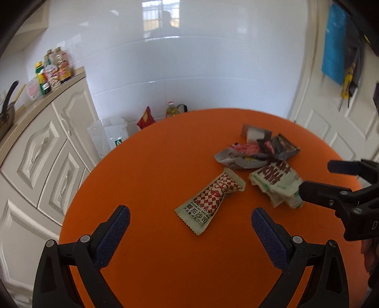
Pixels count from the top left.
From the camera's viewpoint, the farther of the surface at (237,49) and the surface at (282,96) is the surface at (282,96).
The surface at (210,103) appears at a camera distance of 990 mm.
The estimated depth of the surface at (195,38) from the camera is 649 mm.
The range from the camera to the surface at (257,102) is 931 mm.
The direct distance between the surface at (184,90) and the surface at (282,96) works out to 731 mm.
